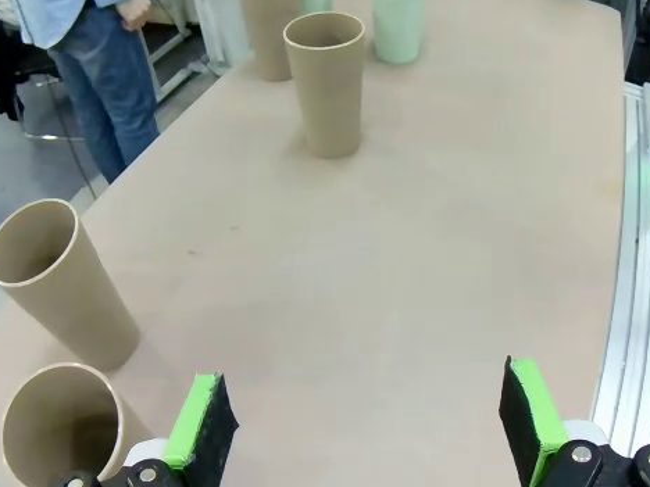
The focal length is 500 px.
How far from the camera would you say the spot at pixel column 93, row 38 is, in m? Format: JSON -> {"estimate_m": 1.086}
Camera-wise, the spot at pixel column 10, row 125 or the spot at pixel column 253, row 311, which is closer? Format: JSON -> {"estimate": "spot at pixel column 253, row 311"}
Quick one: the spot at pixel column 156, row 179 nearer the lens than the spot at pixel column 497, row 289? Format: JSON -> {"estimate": false}
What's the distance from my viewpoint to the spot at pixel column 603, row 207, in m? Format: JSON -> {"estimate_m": 0.535}
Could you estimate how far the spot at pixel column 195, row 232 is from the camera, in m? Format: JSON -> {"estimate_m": 0.553}
